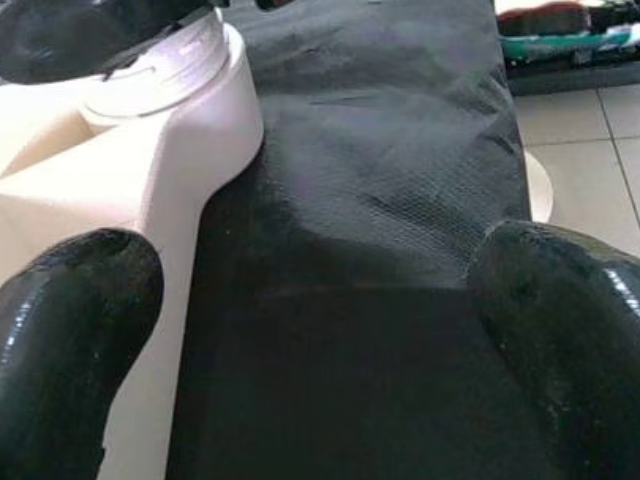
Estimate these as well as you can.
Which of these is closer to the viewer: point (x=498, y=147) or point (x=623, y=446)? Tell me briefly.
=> Point (x=623, y=446) sits closer.
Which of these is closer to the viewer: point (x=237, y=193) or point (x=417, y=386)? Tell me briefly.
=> Point (x=417, y=386) sits closer.
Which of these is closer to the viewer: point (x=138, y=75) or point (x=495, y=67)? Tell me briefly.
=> Point (x=138, y=75) sits closer.
